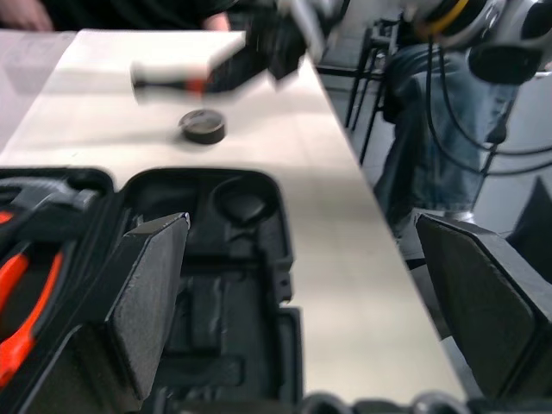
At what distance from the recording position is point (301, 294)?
0.257 metres

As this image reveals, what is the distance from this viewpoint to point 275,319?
0.731ft

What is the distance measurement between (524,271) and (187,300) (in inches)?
7.95

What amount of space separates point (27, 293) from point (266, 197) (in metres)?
0.189

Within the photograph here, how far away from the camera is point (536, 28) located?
26.6cm

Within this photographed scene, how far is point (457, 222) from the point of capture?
0.288ft

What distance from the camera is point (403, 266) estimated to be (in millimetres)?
285

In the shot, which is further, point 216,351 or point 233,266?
point 233,266

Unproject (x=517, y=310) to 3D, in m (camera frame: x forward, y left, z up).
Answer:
(0.062, -0.045, -0.019)

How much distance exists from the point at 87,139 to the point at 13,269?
0.173 m

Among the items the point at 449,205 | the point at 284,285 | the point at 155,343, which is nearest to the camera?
the point at 155,343

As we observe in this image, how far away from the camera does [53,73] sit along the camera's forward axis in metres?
0.455

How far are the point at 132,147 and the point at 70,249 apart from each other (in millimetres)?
143

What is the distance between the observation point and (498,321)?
0.067 metres

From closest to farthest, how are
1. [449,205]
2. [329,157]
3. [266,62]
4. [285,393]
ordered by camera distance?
[285,393] < [266,62] < [329,157] < [449,205]

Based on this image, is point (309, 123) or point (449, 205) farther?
point (449, 205)

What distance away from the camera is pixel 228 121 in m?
0.410

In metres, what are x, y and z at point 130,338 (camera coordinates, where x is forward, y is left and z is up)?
(0.064, 0.027, -0.025)

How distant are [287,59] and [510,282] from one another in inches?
9.98

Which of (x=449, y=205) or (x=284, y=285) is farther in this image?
(x=449, y=205)

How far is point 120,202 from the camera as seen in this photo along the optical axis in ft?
0.901

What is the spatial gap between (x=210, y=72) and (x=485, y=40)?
243 mm

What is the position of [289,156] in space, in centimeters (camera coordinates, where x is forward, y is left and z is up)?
(37.5, -1.6, 5.6)
